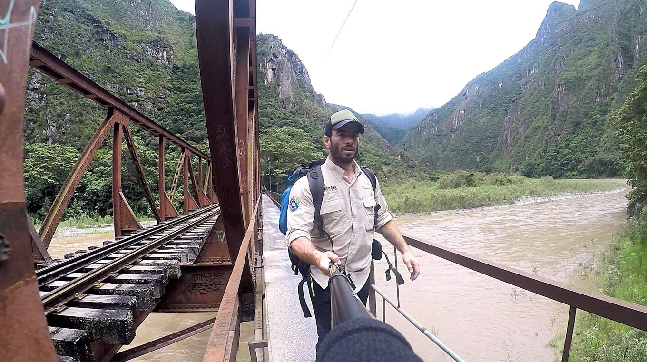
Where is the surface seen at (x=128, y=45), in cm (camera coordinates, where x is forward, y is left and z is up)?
(4925, 2569, 1788)

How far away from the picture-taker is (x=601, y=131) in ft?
214

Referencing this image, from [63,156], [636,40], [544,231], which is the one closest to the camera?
[544,231]

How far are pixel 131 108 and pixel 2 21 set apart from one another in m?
5.16

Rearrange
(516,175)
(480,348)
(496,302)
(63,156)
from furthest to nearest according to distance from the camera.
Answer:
(516,175) → (63,156) → (496,302) → (480,348)

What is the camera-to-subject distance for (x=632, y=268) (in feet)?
25.3

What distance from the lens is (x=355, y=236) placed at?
5.88 feet

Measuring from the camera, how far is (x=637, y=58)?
69750 millimetres

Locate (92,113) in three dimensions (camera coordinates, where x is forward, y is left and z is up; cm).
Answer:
(2772, 1718, 501)

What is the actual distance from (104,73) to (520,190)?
44122 millimetres

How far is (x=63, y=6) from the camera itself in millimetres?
44750

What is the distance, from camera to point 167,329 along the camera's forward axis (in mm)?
6512

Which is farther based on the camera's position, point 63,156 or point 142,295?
point 63,156

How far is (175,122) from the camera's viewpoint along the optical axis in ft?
98.7

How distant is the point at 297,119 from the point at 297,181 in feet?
141

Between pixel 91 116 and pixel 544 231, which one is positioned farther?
pixel 91 116

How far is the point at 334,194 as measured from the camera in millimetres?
1764

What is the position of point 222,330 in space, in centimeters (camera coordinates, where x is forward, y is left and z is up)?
(104, 28, -42)

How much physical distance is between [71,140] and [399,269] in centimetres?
2489

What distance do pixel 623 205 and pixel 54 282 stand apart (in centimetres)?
2839

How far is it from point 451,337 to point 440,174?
44.1 meters

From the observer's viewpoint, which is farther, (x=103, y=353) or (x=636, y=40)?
(x=636, y=40)

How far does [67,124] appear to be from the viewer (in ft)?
86.8
